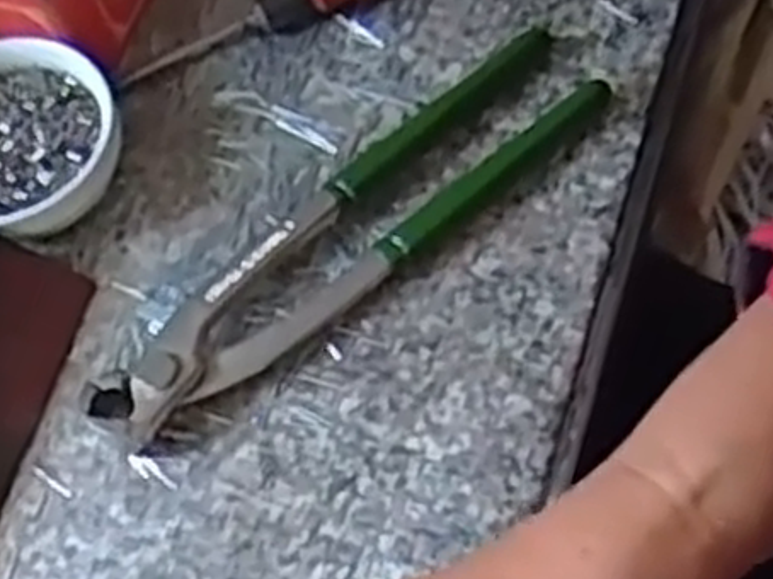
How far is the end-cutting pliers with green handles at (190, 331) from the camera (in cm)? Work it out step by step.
Edges: (130, 439), (597, 84)
Actual size ≈ 19.1 cm
Size in pixels = sqrt((597 - 130)^2 + (439 - 84)^2) = 587 px
Focal length ≈ 1290 px
Distance from the camera = focal length * actual size / size in pixels = 1290 * 19.1 / 587 = 42.0 cm
